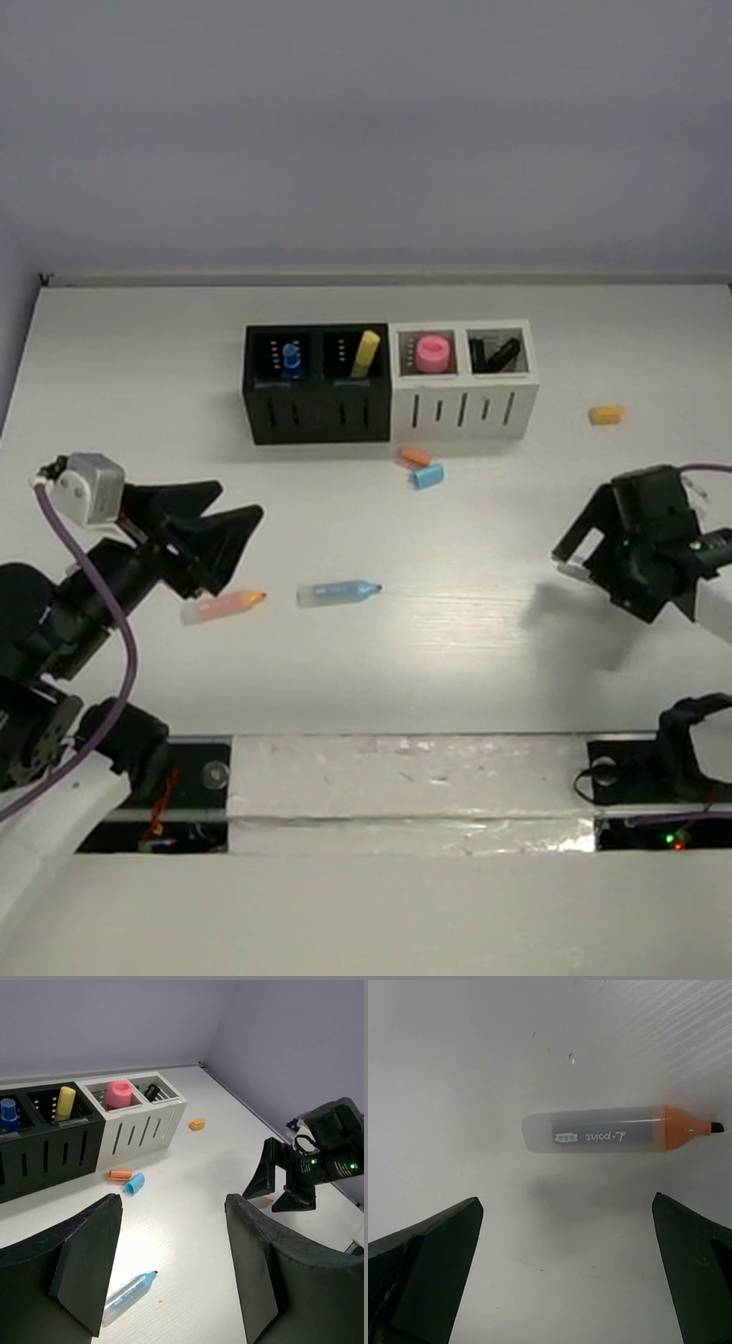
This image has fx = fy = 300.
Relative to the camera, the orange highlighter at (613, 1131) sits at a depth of 16 centimeters.
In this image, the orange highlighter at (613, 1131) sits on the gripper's right.
